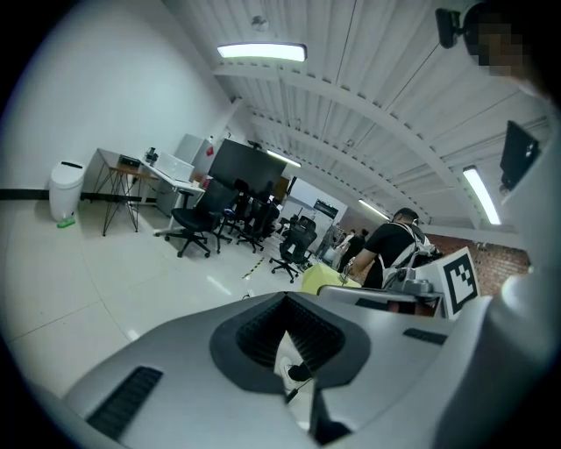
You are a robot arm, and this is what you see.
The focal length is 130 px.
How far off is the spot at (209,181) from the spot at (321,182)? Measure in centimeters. Looks like 349.6 centimeters.
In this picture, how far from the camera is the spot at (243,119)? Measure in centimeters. It's 263.6 centimeters away.
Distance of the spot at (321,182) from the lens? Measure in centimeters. That's 427.9 centimeters.
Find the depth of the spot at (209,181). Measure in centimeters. I'd say 194.0 centimeters.
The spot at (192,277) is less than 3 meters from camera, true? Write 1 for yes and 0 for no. 1
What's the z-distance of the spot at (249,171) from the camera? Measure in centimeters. The camera is 187.9 centimeters from the spot at (249,171).
